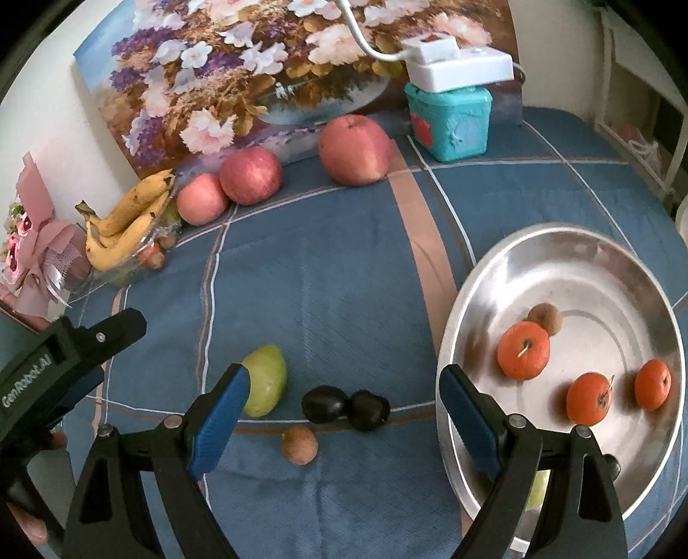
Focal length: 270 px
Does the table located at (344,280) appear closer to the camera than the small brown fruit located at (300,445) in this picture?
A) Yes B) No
B
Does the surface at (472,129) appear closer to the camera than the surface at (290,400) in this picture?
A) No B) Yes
A
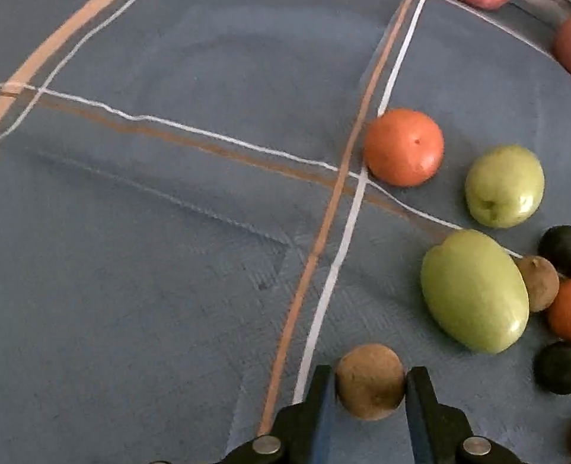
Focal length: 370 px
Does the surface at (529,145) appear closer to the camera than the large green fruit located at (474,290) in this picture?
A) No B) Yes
A
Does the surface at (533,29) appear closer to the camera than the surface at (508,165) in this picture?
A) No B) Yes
A
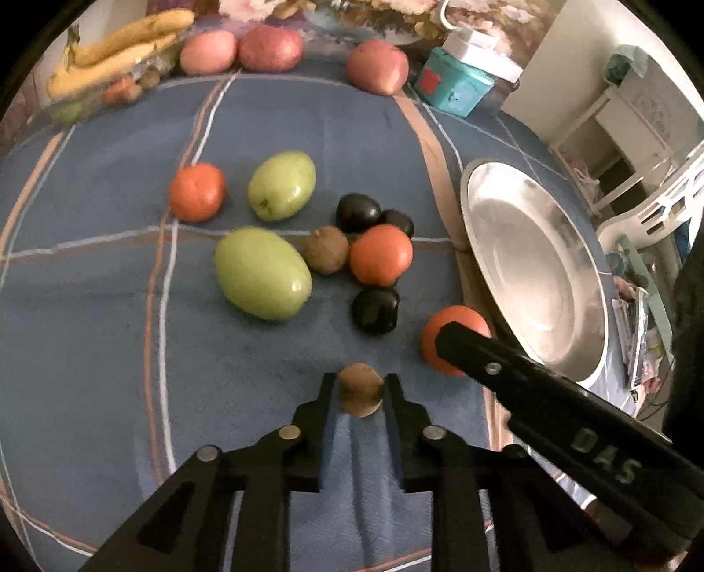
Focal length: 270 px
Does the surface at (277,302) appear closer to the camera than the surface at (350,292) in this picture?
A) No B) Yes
B
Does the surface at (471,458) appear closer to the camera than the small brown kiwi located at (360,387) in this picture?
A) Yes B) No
A
